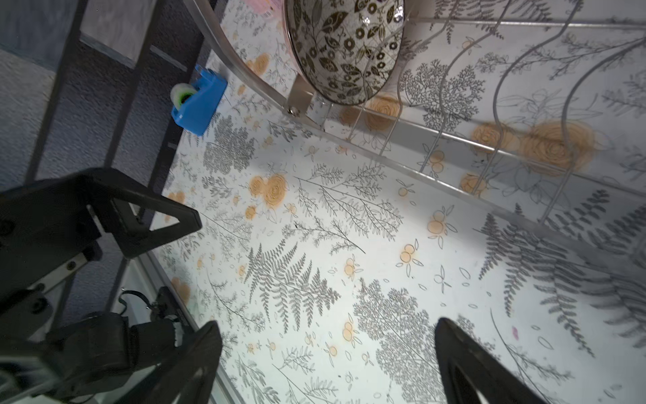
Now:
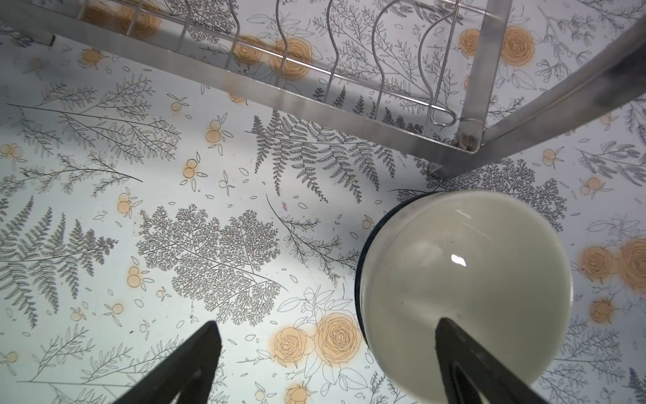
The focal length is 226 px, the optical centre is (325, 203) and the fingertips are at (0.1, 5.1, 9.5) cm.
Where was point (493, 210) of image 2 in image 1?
out of view
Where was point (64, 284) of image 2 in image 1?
[304, 313]
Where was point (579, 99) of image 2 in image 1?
out of view
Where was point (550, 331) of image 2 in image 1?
out of view
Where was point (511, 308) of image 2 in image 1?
out of view
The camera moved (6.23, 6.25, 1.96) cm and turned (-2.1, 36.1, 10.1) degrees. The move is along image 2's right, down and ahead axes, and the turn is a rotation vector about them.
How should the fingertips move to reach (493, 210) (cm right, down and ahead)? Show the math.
Match in image 1: out of view, so can't triangulate
Depth ≈ 12.0 cm
Right of the camera = (x - centre x) × depth / focal length = (493 - 325) × 12.0 / 226 = 8.9 cm
Down from the camera = (y - centre y) × depth / focal length = (210 - 203) × 12.0 / 226 = 0.4 cm
From the fingertips = (right, down, depth) - fingertips = (8.9, 0.4, 12.0) - (0.1, 5.1, 9.5) = (8.8, -4.7, 2.5) cm
Between the fingers? no
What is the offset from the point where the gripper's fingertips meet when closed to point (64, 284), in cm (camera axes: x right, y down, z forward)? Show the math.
Match in image 1: (304, 313)
Lens distortion: small
Corrected for the turn = (304, 313) rotated by (2.1, -36.1, -10.1) degrees = (158, 349)
Disparity in x = 158 - 64 = 94 px
Pixels from centre = 158 - 325 = -167 px
Depth = (focal length × move right - pixels from centre × move ahead) / disparity = (226 × 6.23 - (-167) × 1.96) / 94 = (1407.98 - (-327.32)) / 94 = 1735.3 / 94 = 18.5 cm
Right of the camera ≈ -21.5 cm
Down from the camera ≈ 6.2 cm
From the fingertips = (right, down, depth) - fingertips = (-21.5, 6.2, 18.5) - (0.1, 5.1, 9.5) = (-21.6, 1.1, 9.0) cm
Between the fingers? no
